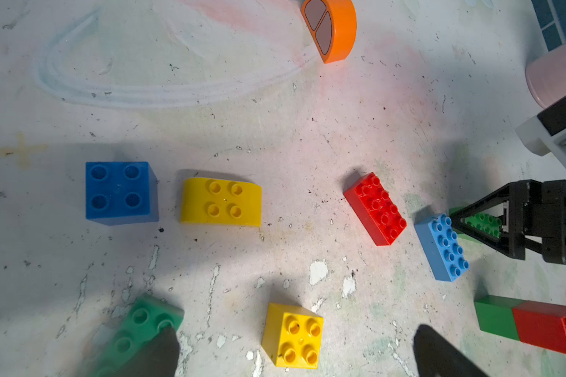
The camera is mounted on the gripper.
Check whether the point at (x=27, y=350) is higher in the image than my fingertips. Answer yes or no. no
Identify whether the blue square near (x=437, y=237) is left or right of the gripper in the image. right
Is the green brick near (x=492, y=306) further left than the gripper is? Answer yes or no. no
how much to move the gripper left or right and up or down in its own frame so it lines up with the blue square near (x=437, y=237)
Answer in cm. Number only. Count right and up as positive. (15.3, -6.9)
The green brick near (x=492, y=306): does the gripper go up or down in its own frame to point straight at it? down
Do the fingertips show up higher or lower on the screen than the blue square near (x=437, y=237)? lower
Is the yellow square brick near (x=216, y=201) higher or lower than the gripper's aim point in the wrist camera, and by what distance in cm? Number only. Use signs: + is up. 0.1
